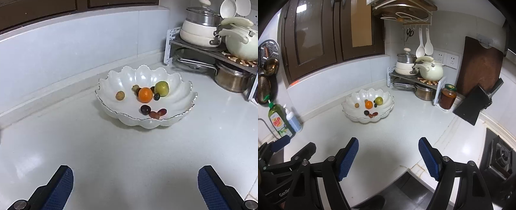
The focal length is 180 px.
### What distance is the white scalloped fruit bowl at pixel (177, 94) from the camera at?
roughly 56.4 centimetres

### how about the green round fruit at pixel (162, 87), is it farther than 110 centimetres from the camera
no

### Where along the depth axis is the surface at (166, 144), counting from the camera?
roughly 43.3 centimetres

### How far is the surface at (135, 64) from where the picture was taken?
roughly 73.9 centimetres

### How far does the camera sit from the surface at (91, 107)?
roughly 54.8 centimetres

